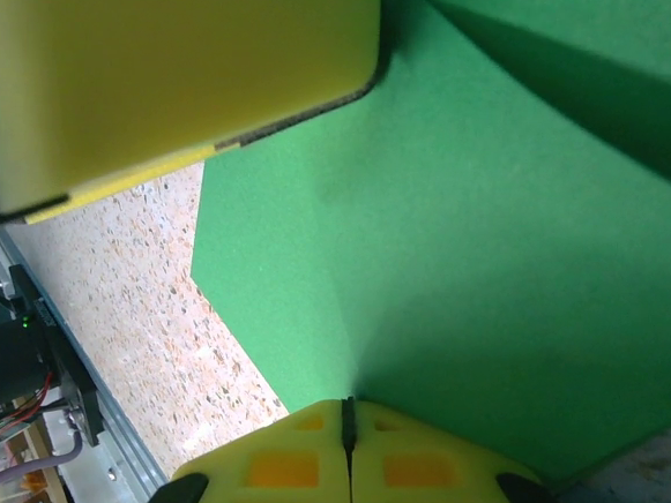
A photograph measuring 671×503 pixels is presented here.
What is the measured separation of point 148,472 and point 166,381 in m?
0.113

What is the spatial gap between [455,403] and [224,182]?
0.068 meters

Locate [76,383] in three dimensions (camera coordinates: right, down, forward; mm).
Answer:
(-184, 94, 322)

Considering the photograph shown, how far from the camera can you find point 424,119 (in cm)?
6.1

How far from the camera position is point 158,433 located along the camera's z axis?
22.1 cm

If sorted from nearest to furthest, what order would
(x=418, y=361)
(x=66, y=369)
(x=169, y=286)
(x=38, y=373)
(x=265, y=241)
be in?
(x=418, y=361) → (x=265, y=241) → (x=169, y=286) → (x=66, y=369) → (x=38, y=373)

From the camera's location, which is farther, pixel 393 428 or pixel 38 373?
pixel 38 373

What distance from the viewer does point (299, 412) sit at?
0.083 meters

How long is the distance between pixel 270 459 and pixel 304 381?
0.112ft

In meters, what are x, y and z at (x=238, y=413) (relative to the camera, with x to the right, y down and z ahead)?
(-0.030, 0.051, 0.140)

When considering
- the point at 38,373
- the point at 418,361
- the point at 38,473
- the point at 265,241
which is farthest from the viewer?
the point at 38,473

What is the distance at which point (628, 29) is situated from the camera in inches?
1.69

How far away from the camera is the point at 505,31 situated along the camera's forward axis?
50 millimetres

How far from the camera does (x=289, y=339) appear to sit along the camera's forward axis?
10.3cm

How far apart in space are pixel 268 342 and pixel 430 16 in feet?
0.263

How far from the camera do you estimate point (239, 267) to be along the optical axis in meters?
0.111

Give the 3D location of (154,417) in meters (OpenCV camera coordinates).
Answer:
(-0.089, 0.081, 0.221)

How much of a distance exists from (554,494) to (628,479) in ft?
0.038

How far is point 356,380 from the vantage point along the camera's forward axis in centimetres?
8.9

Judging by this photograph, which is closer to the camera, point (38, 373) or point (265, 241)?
point (265, 241)

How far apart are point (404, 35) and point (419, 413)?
0.197 ft

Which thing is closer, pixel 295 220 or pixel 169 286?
pixel 295 220

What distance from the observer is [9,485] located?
4.491ft
